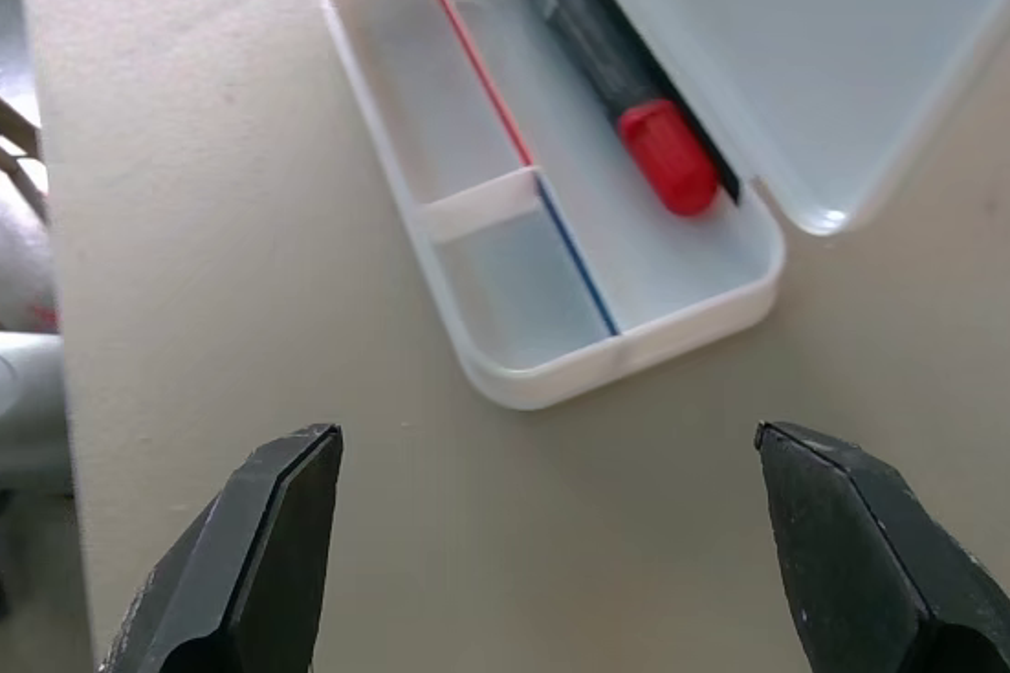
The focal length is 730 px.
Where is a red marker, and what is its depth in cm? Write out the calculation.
Position in the image: (657, 134)
Edge pixels: (599, 96), (643, 69)
Apparent span = sqrt((643 - 599)**2 + (96 - 69)**2) = 52 px
Actual span ~ 1.5 cm
Depth = focal length * actual span / apparent span = 730 * 1.5 / 52 = 21.1 cm
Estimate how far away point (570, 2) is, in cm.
23.5
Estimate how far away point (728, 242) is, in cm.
19.9
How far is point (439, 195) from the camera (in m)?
0.221
